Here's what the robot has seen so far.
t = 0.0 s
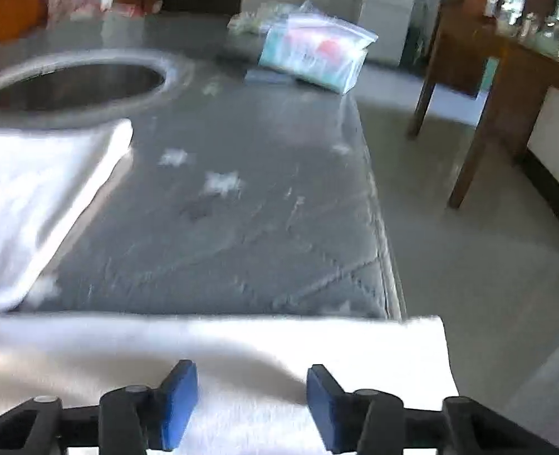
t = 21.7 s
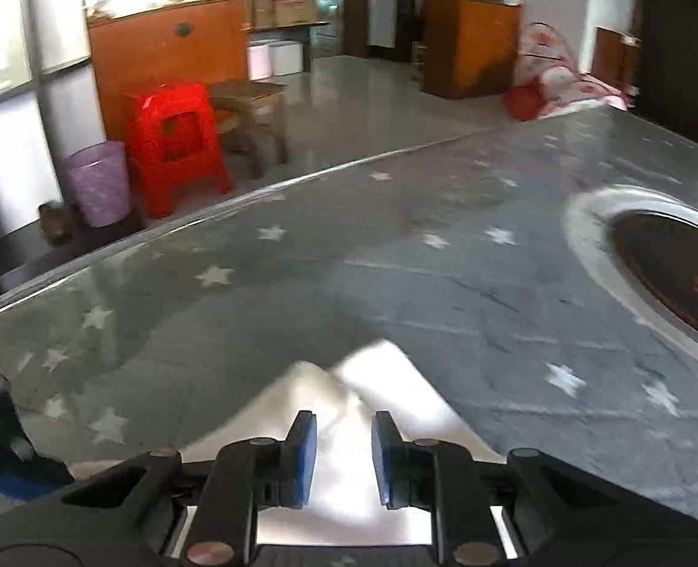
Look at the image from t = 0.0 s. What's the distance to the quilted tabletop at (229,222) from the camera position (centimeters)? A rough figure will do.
~28 cm.

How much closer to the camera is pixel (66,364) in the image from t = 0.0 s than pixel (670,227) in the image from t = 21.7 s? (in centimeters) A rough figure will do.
23 cm.

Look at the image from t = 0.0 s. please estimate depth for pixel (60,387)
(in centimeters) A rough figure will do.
~16 cm.

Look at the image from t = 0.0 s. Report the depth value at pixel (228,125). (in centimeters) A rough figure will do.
~42 cm.

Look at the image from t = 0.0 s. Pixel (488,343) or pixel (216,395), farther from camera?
Pixel (488,343).

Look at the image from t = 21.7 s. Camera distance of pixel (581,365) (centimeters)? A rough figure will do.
~24 cm.

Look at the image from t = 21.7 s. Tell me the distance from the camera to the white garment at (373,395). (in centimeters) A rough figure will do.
~21 cm.

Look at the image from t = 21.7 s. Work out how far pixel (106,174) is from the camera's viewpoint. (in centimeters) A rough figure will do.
~144 cm.

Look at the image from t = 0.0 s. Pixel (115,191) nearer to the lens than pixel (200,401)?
No.

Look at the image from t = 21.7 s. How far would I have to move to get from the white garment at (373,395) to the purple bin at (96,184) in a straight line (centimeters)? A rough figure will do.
~158 cm.

